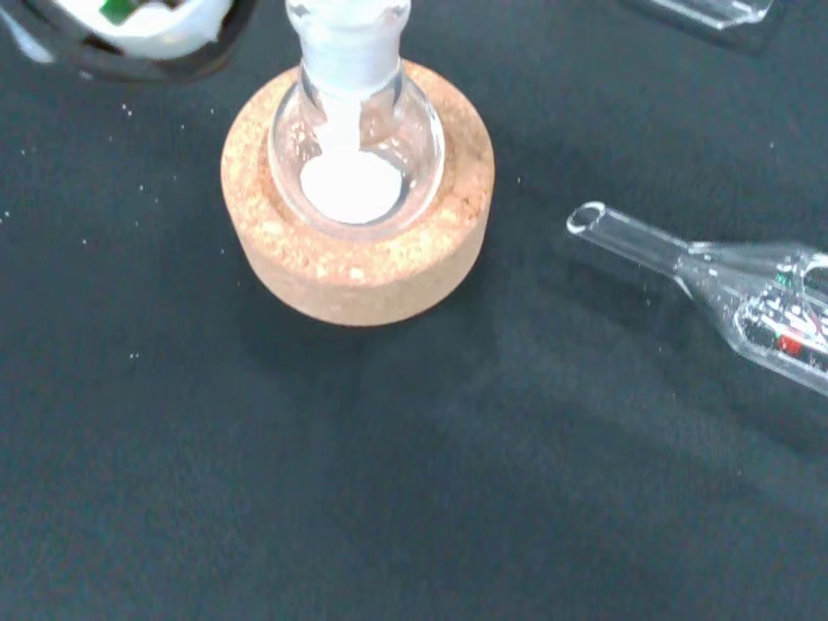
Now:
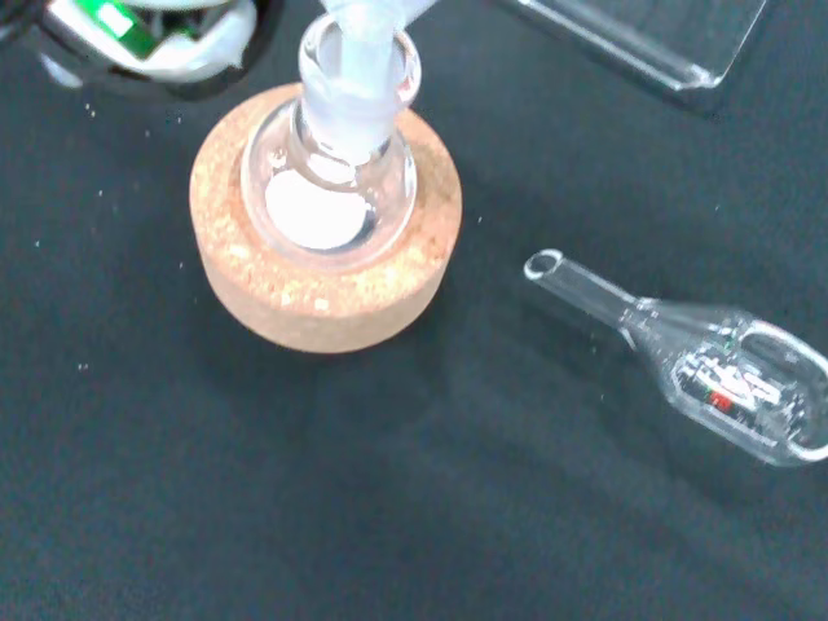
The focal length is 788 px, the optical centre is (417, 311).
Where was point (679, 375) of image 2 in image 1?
[743, 321]
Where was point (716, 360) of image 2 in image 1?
[778, 301]
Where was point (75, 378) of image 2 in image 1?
[128, 367]
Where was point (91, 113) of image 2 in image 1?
[127, 112]
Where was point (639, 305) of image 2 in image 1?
[691, 250]
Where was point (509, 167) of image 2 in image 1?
[545, 124]
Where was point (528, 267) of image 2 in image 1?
[570, 222]
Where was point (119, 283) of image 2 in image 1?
[164, 273]
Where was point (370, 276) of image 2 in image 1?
[404, 241]
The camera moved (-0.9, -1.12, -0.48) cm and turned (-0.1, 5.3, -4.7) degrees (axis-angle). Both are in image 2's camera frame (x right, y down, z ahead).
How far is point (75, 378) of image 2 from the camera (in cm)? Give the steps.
Match in image 1: (128, 367)
Lens distortion: small
Without the rotation = (128, 367) rotated by (0.1, -5.3, 4.7) degrees = (38, 340)
Disparity in y = 340 - 378 = -38 px
Pixels from centre = 340 - 311 = 29 px
Depth = (focal length × move down - pixels from centre × move ahead) / disparity = (788 × (-1.12) - 29 × (-0.48)) / (-38) = (-882.56 - (-13.92)) / (-38) = -868.64 / (-38) = 22.9 cm
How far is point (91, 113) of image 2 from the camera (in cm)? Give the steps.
Match in image 1: (127, 112)
Lens distortion: small
Without the rotation = (127, 112) rotated by (0.1, -5.3, 4.7) degrees = (59, 76)
Disparity in y = 76 - 113 = -37 px
Pixels from centre = 76 - 311 = -235 px
Depth = (focal length × move down - pixels from centre × move ahead) / disparity = (788 × (-1.12) - (-235) × (-0.48)) / (-37) = (-882.56 - 112.8) / (-37) = -995.36 / (-37) = 26.9 cm
